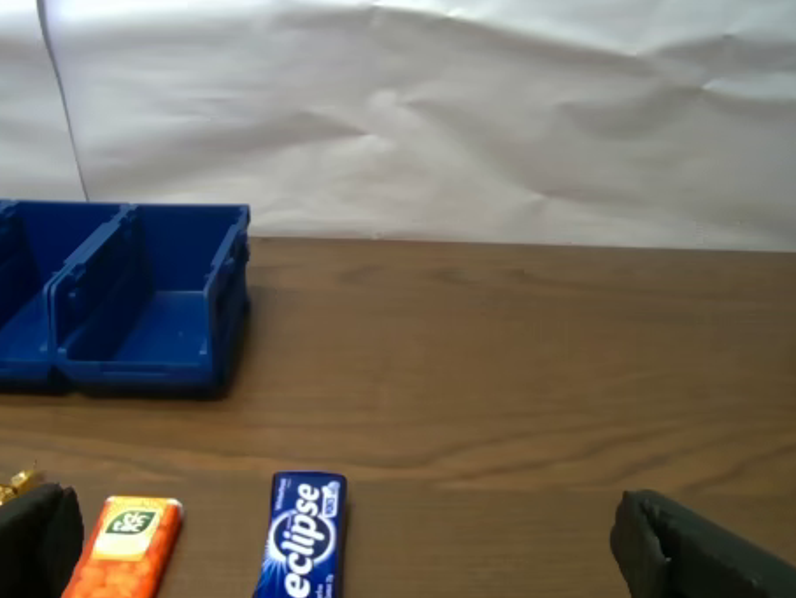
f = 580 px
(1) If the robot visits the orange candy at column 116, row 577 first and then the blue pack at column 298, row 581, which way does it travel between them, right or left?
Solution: right
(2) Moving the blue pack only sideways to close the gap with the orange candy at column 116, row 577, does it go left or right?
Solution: left
